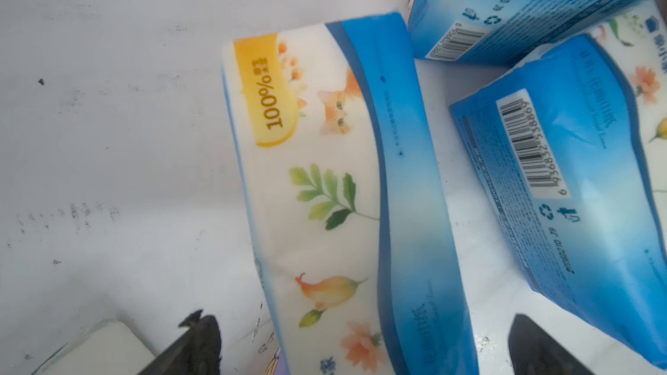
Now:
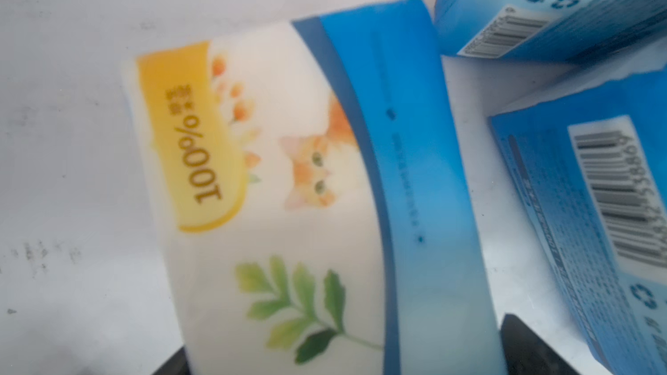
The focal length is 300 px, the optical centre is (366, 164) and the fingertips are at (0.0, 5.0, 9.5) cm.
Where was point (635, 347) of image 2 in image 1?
[547, 256]
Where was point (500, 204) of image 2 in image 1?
[460, 173]
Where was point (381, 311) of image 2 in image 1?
[377, 197]
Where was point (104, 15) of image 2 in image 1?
[145, 18]
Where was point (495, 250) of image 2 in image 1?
[457, 207]
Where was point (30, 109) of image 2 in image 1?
[79, 92]
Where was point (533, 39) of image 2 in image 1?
[477, 46]
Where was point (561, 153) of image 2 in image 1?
[494, 121]
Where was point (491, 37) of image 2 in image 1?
[448, 44]
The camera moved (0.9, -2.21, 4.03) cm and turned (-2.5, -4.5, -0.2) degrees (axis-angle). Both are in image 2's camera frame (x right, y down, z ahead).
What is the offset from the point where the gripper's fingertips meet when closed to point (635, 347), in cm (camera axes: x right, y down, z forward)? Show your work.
Same point in image 1: (547, 256)
Lens distortion: small
Corrected for the turn = (547, 256) rotated by (2.5, 4.5, 0.2) degrees = (578, 247)
Shift in y = 247 - 347 = -100 px
Pixels from centre = 247 - 164 = 83 px
Depth = (focal length · move down - pixels from centre · move ahead) / shift = (300 · (-2.21) - 83 · 4.03) / (-100) = (-663 - 334.49) / (-100) = -997.49 / (-100) = 10.0 cm
Right of the camera ≈ 9.0 cm
Down from the camera ≈ 5.7 cm
Offset = (right, down, depth) - fingertips = (9.0, 5.7, 10.0) - (0.0, 5.0, 9.5) = (9.0, 0.7, 0.5) cm
Between the fingers? no
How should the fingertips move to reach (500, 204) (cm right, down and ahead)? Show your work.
Same point in image 1: (460, 173)
Lens distortion: small
Corrected for the turn = (460, 173) rotated by (2.5, 4.5, 0.2) degrees = (487, 160)
Shift in y = 160 - 204 = -44 px
Pixels from centre = 160 - 164 = -4 px
Depth = (focal length · move down - pixels from centre · move ahead) / shift = (300 · (-2.21) - (-4) · 4.03) / (-44) = (-663 - (-16.12)) / (-44) = -646.88 / (-44) = 14.7 cm
Right of the camera = (x - centre x) · depth / focal length = (500 - 366) · 14.7 / 300 = 6.6 cm
Down from the camera = (y - centre y) · depth / focal length = (204 - 164) · 14.7 / 300 = 2.0 cm
Offset = (right, down, depth) - fingertips = (6.6, 2.0, 14.7) - (0.0, 5.0, 9.5) = (6.6, -3.0, 5.2) cm
Between the fingers? no
